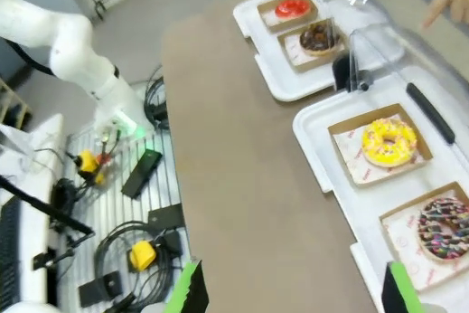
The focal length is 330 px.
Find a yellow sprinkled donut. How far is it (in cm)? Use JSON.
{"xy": [389, 140], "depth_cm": 53.9}
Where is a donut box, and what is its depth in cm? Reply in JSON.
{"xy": [427, 271], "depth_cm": 43.3}
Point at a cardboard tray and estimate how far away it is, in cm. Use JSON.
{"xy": [388, 111], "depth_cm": 56.4}
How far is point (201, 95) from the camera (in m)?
0.75
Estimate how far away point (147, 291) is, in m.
0.69
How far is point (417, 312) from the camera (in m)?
0.10
